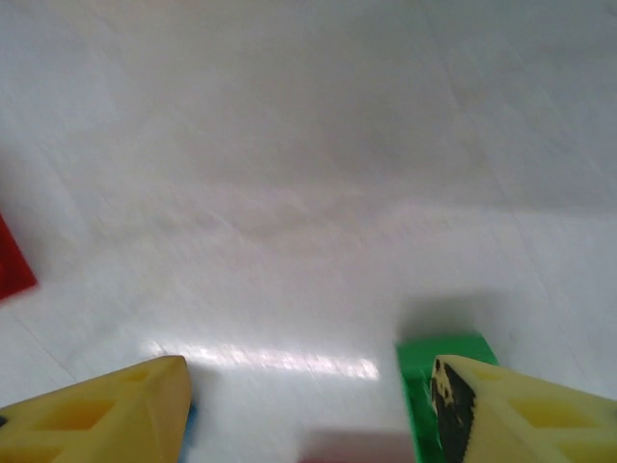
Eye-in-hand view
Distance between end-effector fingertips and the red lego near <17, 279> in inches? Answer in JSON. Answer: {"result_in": 5.6}
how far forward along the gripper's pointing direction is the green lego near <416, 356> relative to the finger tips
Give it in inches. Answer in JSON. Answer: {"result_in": 1.4}
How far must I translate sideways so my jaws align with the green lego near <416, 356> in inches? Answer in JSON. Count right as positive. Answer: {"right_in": 1.6}
